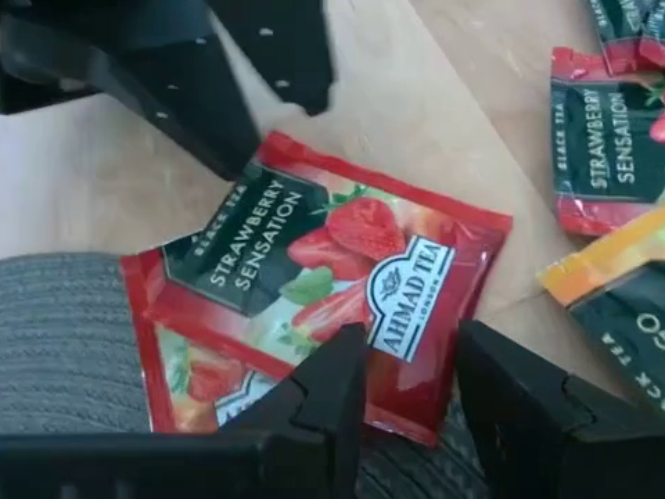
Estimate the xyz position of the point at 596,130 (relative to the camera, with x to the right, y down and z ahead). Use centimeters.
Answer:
(7.5, -3.4, 12.2)

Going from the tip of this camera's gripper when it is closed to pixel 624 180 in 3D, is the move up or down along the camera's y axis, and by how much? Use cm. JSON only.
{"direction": "up", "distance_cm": 3.9}

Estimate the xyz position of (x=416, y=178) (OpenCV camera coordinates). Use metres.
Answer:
(0.026, -0.022, 0.138)

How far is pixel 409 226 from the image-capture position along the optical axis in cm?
12.5

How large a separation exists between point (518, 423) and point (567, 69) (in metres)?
0.115

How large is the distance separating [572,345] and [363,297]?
5.2 centimetres

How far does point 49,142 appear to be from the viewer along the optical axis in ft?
0.661

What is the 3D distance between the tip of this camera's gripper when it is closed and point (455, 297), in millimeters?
16

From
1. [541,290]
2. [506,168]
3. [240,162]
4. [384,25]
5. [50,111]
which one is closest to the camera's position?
[541,290]

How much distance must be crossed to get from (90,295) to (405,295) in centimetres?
10.4

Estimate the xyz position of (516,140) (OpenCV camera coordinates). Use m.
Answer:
(0.057, -0.034, 0.134)

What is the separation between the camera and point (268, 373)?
11.2cm

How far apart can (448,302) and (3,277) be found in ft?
0.511

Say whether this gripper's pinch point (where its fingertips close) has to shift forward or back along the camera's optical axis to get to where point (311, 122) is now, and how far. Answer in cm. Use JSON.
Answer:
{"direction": "forward", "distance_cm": 5.4}

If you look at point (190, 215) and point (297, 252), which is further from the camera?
point (190, 215)

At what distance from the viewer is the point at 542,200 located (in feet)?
0.400

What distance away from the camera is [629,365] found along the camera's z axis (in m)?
0.090

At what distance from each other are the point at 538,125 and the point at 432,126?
0.108ft

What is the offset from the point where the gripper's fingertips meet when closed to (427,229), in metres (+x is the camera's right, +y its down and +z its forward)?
(0.008, -0.026, 0.015)

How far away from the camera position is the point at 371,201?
0.132 metres

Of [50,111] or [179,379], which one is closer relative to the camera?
[179,379]

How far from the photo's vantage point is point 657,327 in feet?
0.296

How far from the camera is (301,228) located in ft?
0.432

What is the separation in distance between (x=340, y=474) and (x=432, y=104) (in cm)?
12.2

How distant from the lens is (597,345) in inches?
3.94

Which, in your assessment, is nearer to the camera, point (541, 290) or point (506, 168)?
point (541, 290)

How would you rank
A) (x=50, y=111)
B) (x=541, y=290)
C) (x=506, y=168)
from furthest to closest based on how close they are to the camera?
(x=50, y=111), (x=506, y=168), (x=541, y=290)
